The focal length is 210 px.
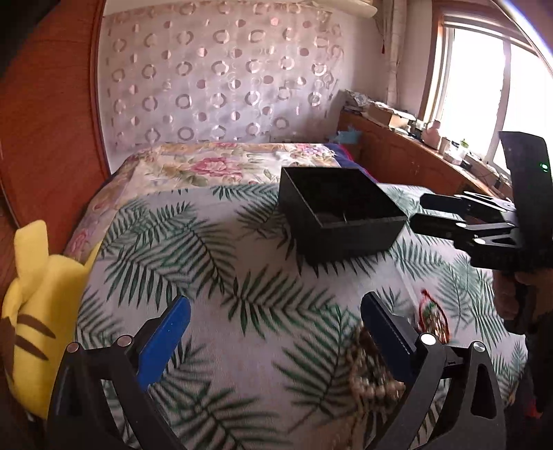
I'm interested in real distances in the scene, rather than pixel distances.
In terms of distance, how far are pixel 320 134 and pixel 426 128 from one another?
3.645ft

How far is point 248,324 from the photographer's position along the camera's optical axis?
171 mm

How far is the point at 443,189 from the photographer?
3.453ft

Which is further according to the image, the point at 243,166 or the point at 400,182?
the point at 400,182

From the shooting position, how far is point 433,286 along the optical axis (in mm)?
214

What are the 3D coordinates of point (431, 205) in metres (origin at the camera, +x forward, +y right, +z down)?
(0.191, 0.175, -0.034)

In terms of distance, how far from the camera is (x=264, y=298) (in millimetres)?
192

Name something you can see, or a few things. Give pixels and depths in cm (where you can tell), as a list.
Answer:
- floral quilt (221,164): 105.3 cm
- brown bead string (372,377)
- yellow plush toy (38,329)
- black open box (340,213): 31.5 cm

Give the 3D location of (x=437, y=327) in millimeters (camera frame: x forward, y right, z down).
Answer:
(162, 171, 97)

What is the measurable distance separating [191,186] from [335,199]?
71.2 centimetres

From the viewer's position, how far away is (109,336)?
0.13m

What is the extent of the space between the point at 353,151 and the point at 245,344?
1.96 metres

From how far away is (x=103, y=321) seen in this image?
0.14 meters

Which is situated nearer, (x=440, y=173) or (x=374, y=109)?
(x=440, y=173)

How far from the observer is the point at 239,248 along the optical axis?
0.773ft

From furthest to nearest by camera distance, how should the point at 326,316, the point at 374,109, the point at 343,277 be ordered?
the point at 374,109, the point at 343,277, the point at 326,316

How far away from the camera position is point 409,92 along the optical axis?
55.01 inches

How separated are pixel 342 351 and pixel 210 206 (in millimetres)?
244
